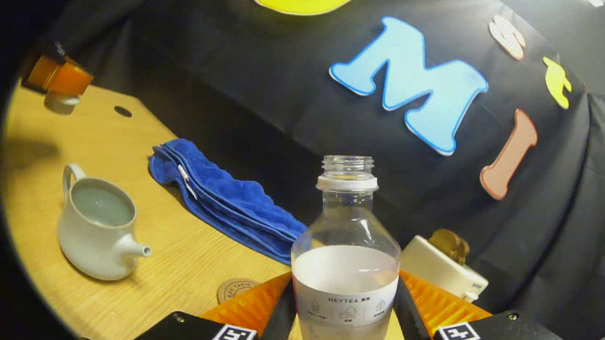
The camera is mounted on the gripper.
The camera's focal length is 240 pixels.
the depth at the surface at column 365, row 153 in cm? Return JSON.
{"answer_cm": 49.7}

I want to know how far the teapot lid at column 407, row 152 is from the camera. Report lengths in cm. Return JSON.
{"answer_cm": null}

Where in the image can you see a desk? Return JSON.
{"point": [168, 270]}

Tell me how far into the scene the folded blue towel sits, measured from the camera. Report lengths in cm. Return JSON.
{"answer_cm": 33.8}

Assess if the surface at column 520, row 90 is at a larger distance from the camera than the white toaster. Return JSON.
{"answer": true}

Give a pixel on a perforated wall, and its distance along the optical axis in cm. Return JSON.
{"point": null, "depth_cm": null}

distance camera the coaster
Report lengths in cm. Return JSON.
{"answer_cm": 20.8}

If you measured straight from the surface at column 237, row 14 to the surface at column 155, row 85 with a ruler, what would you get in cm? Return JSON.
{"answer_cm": 34.2}

